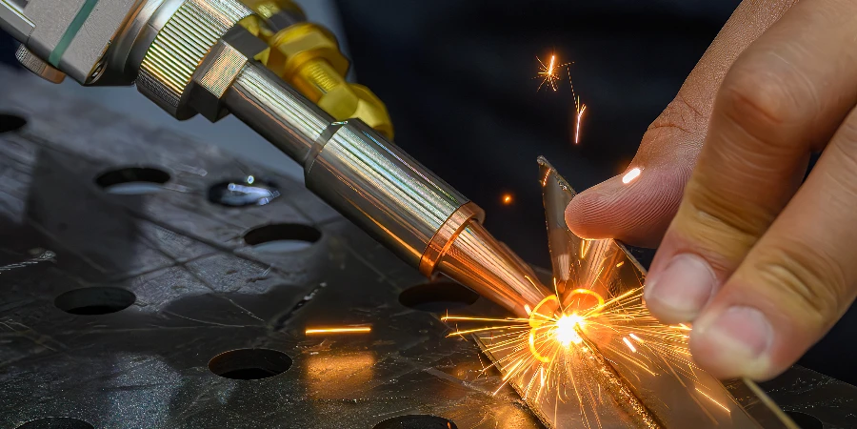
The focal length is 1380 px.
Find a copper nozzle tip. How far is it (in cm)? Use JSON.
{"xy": [488, 267], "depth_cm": 31.0}
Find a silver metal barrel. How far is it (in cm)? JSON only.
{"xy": [348, 163], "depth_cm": 31.0}
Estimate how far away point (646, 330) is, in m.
0.30
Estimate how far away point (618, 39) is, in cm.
36.5
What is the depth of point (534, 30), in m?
0.38
